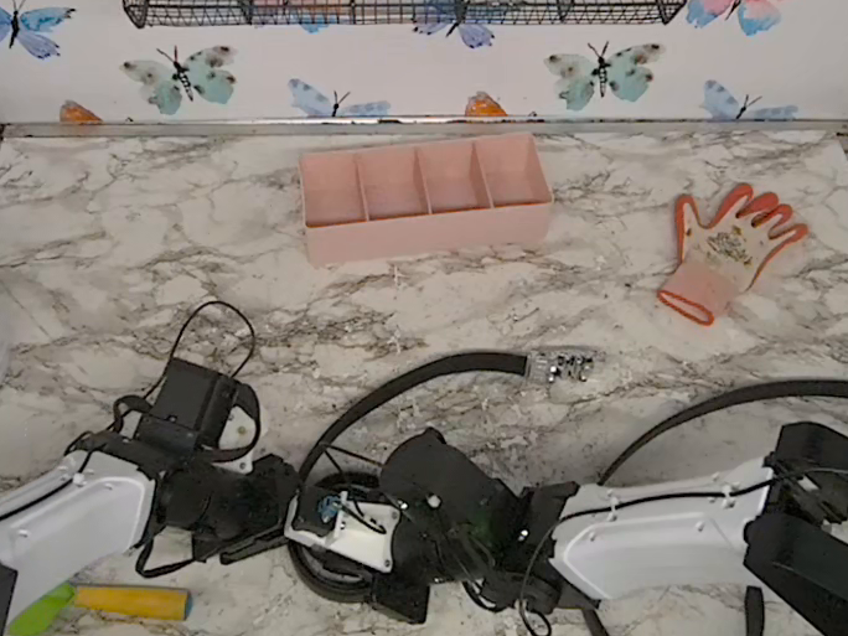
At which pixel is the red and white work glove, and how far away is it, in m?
(718, 258), 1.089 m
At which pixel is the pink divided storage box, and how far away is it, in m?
(438, 194), 1.165 m
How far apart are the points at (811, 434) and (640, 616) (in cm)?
40.8
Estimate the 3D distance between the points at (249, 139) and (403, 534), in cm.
62.1
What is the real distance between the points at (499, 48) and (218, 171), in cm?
39.3
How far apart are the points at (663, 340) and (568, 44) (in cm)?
40.7
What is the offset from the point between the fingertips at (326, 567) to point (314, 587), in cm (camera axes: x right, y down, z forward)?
-1.0, 1.4, -1.1
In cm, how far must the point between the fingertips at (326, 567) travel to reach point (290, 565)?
3.8
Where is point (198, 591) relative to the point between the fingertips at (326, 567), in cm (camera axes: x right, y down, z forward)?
-11.8, 2.7, 1.0
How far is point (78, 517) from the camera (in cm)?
56.3
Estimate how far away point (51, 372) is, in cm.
100.7
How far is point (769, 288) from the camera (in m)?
1.08
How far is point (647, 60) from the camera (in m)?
1.21
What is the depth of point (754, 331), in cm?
104.1
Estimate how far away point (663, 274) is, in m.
1.09
